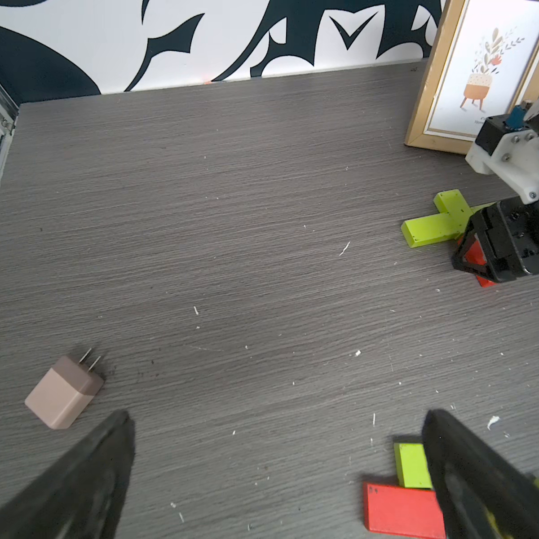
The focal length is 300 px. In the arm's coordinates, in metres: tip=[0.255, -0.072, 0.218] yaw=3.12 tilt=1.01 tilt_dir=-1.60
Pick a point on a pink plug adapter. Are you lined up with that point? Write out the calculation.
Pink plug adapter: pixel (62, 396)
Where the gripper would land if lowered straight down: (270, 446)
Gap right in the picture ~ -0.186 m
Gap up in the picture ~ 0.036 m
Picture right, in the arm's axes = (cos(yaw), sin(yaw)) = (cos(3.12), sin(3.12)) = (-1.000, 0.022)
Picture up, in the arm's axes = (-sin(yaw), cos(yaw)) = (-0.022, -1.000)
Move = gap right * picture right + gap up * picture up = -0.186 * (-1.000, 0.022) + 0.036 * (-0.022, -1.000) = (0.185, -0.040) m
Target = tip + move = (0.255, -0.072) + (0.185, -0.040) = (0.440, -0.112) m
Length of the move = sqrt(0.185**2 + (-0.040)**2) = 0.189 m
Lined up (within 0.02 m)? 0.189 >= 0.02, so no
